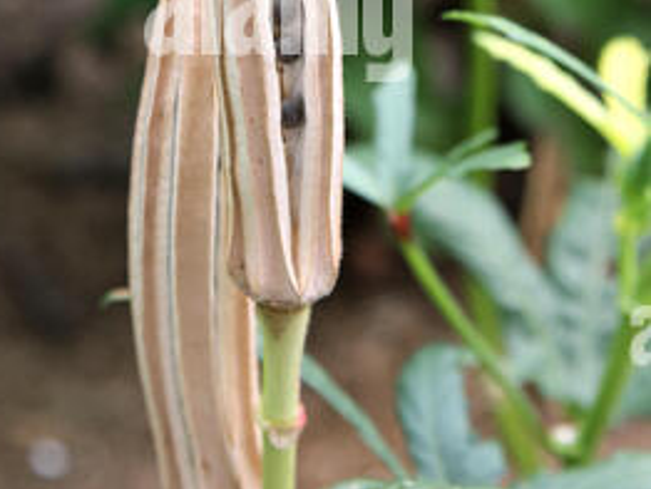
hey which is further back, the green leaf at (582,291) or the split seed pod at (190,264)
Answer:
the green leaf
